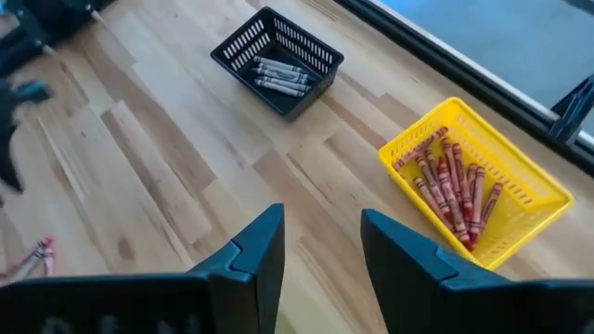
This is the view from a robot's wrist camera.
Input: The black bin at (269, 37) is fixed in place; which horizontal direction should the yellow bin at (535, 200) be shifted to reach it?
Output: left
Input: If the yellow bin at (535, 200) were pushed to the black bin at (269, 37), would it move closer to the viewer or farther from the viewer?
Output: farther
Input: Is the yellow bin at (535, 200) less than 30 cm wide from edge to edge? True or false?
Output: true
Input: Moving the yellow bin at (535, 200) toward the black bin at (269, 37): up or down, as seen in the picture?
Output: up
